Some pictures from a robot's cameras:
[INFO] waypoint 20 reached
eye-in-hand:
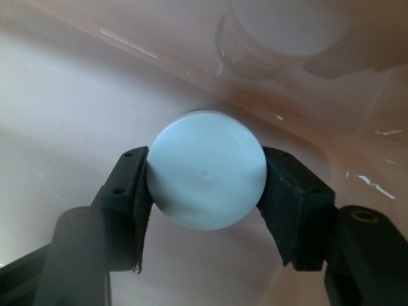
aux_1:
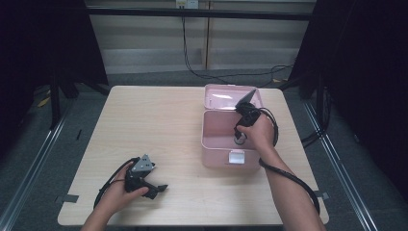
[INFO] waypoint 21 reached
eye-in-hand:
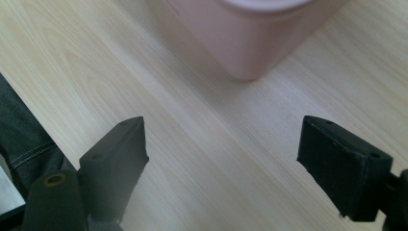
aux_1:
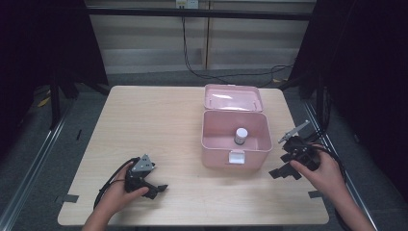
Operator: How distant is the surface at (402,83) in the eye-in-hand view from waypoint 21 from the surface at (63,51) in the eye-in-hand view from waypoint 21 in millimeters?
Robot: 319 millimeters
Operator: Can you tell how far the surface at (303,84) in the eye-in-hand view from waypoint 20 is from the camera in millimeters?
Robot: 143 millimeters from the camera.
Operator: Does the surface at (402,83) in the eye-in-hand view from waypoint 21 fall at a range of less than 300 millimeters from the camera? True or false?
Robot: True
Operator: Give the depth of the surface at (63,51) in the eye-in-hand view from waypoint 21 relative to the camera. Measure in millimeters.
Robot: I'd estimate 221 millimeters.
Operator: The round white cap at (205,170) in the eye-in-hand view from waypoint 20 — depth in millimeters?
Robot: Somewhere near 82 millimeters.
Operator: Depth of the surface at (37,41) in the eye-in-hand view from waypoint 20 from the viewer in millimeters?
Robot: It's 135 millimeters away.
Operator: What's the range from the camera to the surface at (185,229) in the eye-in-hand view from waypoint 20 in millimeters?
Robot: It's roughly 153 millimeters from the lens.
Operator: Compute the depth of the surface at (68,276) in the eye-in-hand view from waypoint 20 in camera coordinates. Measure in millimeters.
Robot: I'd estimate 49 millimeters.
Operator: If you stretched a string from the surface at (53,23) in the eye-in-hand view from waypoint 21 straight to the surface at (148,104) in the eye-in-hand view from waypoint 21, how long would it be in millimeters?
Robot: About 143 millimeters.
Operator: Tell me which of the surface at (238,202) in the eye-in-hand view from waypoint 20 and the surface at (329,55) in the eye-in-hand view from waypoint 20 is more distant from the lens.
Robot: The surface at (329,55) in the eye-in-hand view from waypoint 20 is the more distant one.
